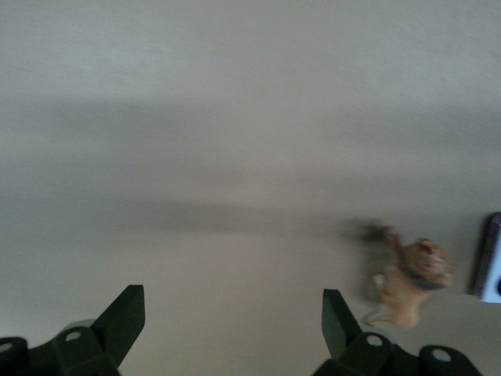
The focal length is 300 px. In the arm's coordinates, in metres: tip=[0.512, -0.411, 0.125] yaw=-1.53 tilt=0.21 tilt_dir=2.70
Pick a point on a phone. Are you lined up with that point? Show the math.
Phone: at (488, 276)
Going straight down, the gripper lands at: (255, 220)
Gap right in the image ≈ 0.208 m
Gap up in the image ≈ -0.046 m
Image right, in the arm's axes = (cos(yaw), sin(yaw)) = (cos(-1.53), sin(-1.53)) = (0.041, -0.999)
Image up, in the arm's axes = (-sin(yaw), cos(yaw)) = (0.999, 0.041)
Move = gap right × image right + gap up × image up = 0.208 × (0.041, -0.999) + (-0.046) × (0.999, 0.041) = (-0.037, -0.210) m
Goal = tip + move = (0.512, -0.411) + (-0.037, -0.210) = (0.475, -0.621) m
Distance to move = √((-0.037)² + (-0.210)²) = 0.213 m
Lined up (within 0.02 m)? 0.213 ≥ 0.02, so no
